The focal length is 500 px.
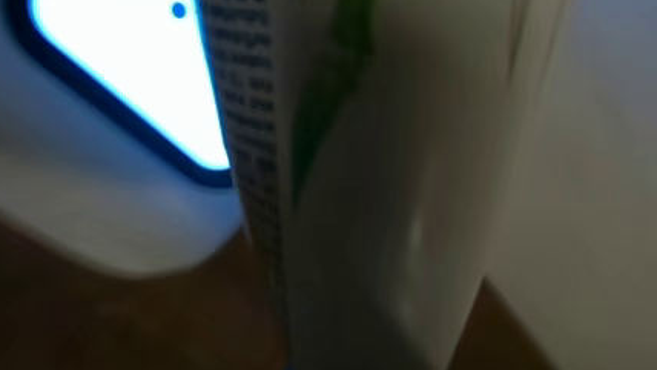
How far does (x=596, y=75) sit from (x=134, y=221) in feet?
0.571

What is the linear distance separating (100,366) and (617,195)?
0.771ft

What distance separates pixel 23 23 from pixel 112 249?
65 mm

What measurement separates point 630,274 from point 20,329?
0.978ft

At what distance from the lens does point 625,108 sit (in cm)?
19.5

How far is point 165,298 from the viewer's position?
192 mm

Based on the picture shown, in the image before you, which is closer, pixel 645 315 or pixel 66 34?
pixel 66 34

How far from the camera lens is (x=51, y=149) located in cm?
11.9

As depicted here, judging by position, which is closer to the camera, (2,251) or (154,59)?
(154,59)

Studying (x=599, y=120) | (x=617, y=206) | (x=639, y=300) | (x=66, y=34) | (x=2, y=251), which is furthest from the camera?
(x=639, y=300)

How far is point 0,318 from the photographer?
15.5 cm

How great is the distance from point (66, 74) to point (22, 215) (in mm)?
54

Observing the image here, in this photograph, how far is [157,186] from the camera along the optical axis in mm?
128

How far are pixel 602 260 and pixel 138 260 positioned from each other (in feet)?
0.838

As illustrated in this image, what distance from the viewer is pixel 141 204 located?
0.422 feet

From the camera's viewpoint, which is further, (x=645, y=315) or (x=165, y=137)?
(x=645, y=315)

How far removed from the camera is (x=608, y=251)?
27.3 cm

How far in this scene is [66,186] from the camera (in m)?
0.124

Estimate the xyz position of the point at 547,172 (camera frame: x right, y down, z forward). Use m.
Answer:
(0.111, -0.006, 0.246)

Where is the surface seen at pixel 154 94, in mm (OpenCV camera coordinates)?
(-41, -22, 121)

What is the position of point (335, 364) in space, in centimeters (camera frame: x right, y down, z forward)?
(0.1, 2.4, 6.6)

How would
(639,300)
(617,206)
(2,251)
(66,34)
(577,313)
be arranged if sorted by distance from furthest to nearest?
(577,313), (639,300), (617,206), (2,251), (66,34)

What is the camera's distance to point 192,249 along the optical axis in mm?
140
